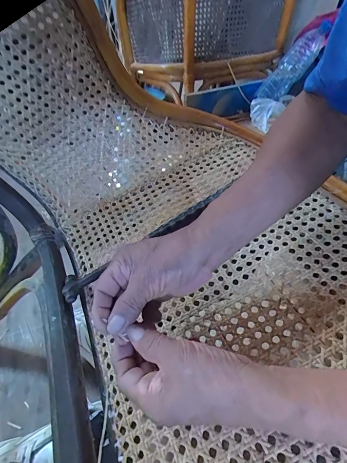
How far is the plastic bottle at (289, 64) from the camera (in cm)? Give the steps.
Opposite edges: (330, 19), (267, 98)
Actual span ≈ 29.9 cm
Span in the image = √((330 - 267)² + (98 - 19)²) = 101 px
Focal length ≈ 280 px
Depth = focal length × actual span / span in the image = 280 × 29.9 / 101 = 82.9 cm
